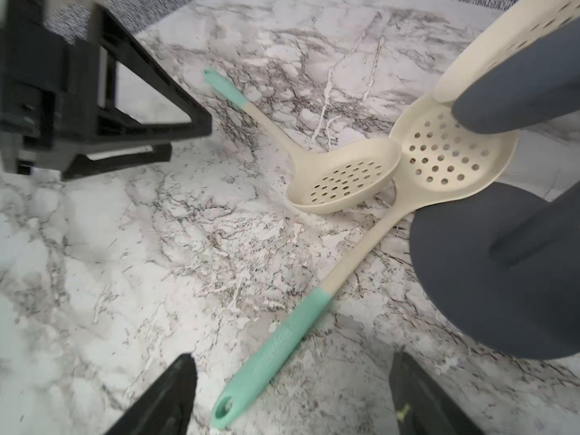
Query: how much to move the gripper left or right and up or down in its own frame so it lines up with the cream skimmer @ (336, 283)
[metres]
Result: 0.031 metres right, 0.049 metres down
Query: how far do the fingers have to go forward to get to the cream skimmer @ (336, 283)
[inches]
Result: 4.1 inches
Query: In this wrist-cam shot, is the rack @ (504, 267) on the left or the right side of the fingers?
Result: right
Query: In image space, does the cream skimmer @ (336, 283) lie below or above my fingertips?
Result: above
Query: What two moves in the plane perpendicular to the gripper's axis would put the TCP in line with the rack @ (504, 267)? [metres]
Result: 0.166 metres right, 0.042 metres down
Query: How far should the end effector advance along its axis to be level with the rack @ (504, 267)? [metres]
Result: 0.116 metres
